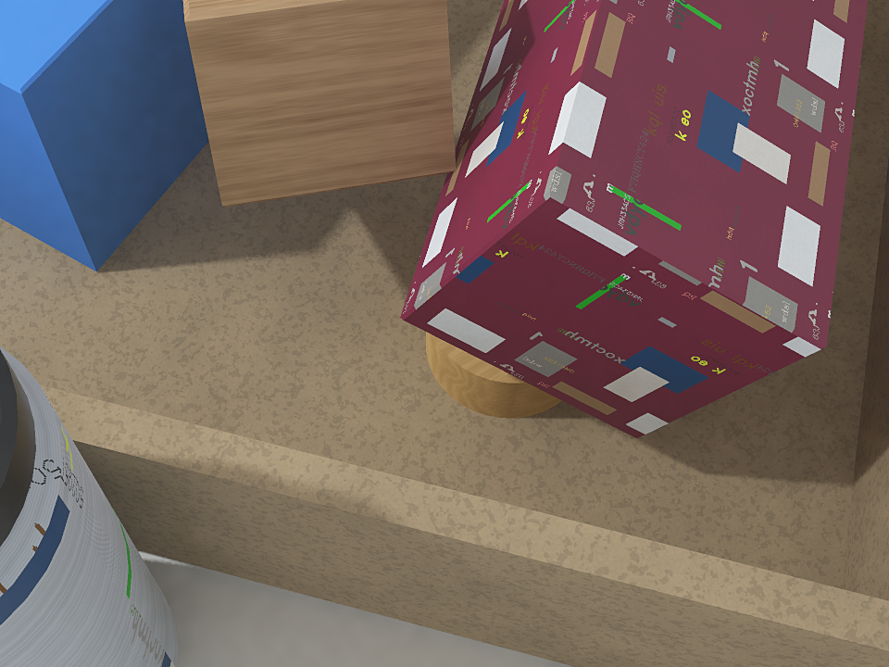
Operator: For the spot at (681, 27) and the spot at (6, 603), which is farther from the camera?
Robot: The spot at (681, 27)
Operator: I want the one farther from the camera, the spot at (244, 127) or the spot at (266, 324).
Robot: The spot at (266, 324)
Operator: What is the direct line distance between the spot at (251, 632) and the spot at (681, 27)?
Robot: 191 millimetres
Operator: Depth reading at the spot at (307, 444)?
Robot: 355 millimetres
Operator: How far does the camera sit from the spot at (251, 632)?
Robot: 334 millimetres
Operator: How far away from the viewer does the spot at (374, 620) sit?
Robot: 336 millimetres
